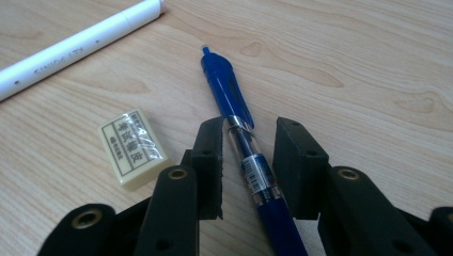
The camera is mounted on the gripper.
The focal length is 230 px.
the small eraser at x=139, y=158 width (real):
2.1 cm
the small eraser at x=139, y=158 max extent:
3.3 cm
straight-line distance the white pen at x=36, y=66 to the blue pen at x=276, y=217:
14.7 cm
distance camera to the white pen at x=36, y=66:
12.8 cm
